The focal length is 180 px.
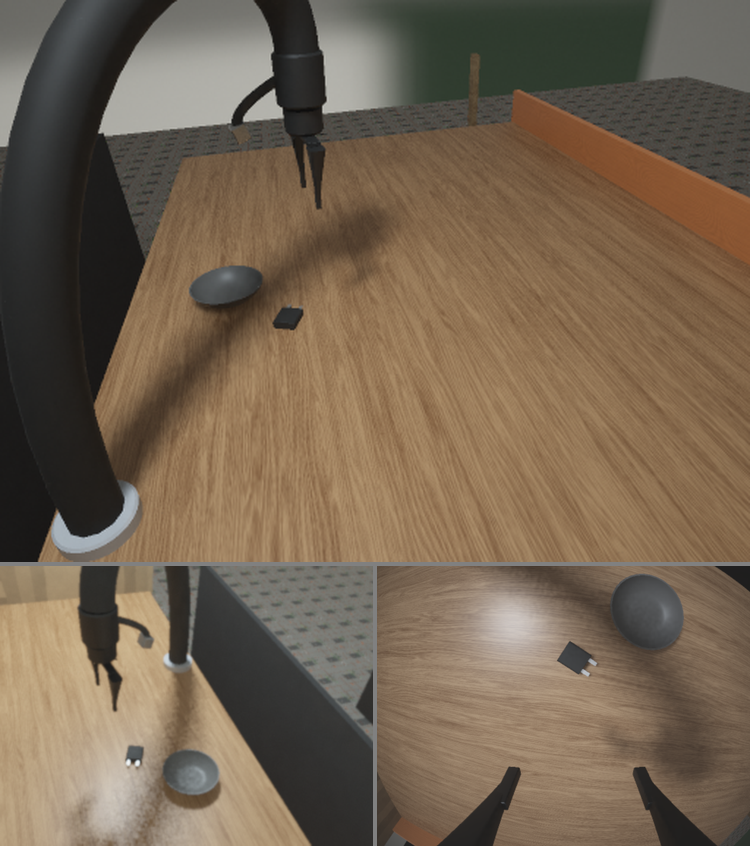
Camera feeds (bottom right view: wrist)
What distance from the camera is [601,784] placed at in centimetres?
39.1

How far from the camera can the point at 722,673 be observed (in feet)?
0.950

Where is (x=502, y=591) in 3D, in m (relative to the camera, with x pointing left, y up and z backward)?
(0.116, 0.207, -0.275)

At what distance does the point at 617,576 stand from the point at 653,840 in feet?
2.617

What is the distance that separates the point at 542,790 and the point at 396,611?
600 millimetres

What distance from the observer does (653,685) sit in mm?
313

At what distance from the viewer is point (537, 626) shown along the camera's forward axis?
29.3 centimetres

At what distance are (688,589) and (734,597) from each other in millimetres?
151

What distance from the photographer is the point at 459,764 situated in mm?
401

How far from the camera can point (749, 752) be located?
0.349 meters

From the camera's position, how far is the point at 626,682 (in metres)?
0.315

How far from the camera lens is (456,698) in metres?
0.345

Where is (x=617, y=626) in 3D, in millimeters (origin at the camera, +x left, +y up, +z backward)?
(-84, 126, -259)

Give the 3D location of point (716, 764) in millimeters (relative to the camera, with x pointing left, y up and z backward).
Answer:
(-428, -167, -365)

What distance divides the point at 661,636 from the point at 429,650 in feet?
1.533

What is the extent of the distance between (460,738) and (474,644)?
21.6cm

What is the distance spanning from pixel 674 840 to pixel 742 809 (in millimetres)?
971

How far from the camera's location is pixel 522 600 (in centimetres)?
27.9
